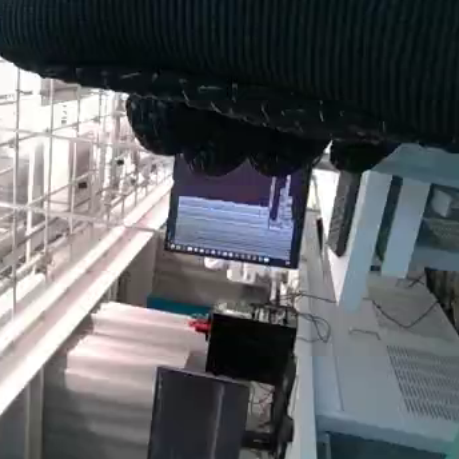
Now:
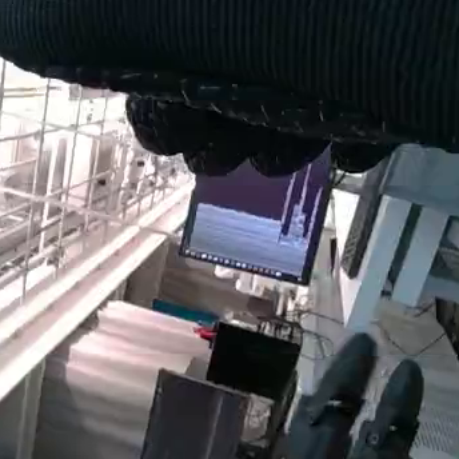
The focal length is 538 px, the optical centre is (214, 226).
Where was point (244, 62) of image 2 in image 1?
on the gripper
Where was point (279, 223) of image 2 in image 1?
[266, 209]
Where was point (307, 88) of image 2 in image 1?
on the gripper
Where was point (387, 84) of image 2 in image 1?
on the gripper
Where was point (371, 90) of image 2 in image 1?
on the gripper
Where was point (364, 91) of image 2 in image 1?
on the gripper
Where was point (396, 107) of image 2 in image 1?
on the gripper
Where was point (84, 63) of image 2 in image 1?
on the gripper
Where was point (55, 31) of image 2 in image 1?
on the gripper
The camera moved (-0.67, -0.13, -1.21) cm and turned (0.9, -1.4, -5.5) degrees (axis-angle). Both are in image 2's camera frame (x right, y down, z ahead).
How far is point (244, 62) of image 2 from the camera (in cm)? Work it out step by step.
In image 1: it moves with the camera, so can't triangulate
Estimated depth ≈ 6.6 cm
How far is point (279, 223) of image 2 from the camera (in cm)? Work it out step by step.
In image 1: (266, 209)
Lens distortion: small
With the camera's turn undone = (266, 209) rotated by (-0.9, 1.4, 5.5) degrees = (280, 223)
Disparity in x = 280 - 279 = 1 px, too small to triangulate
Estimated depth ≈ 107.3 cm
